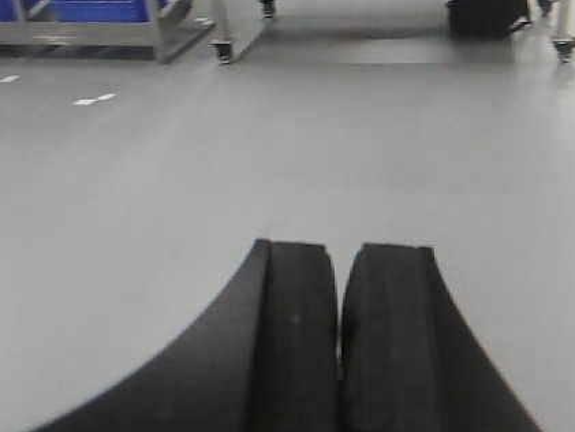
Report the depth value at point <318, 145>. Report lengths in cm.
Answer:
217.8 cm
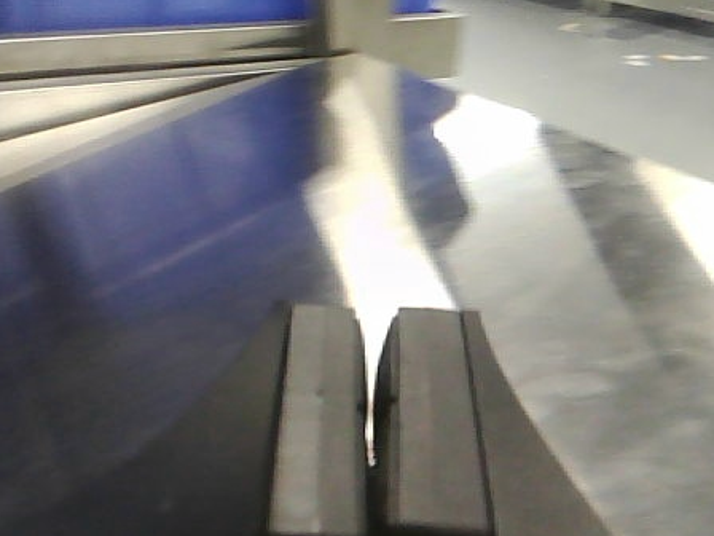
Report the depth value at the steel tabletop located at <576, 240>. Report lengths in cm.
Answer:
40.3 cm
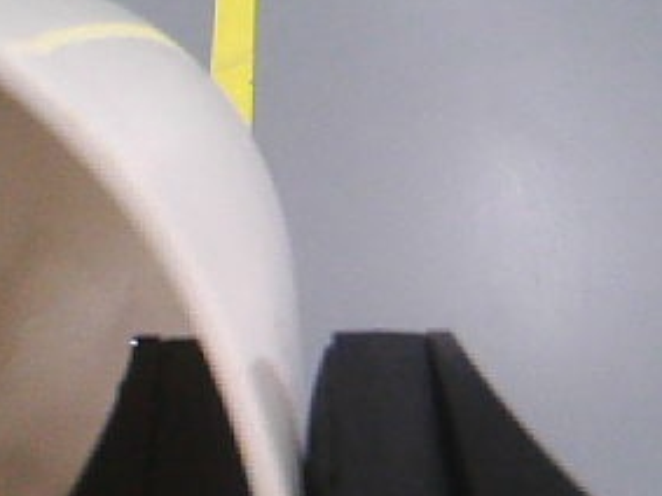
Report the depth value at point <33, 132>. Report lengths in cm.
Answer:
19.0 cm
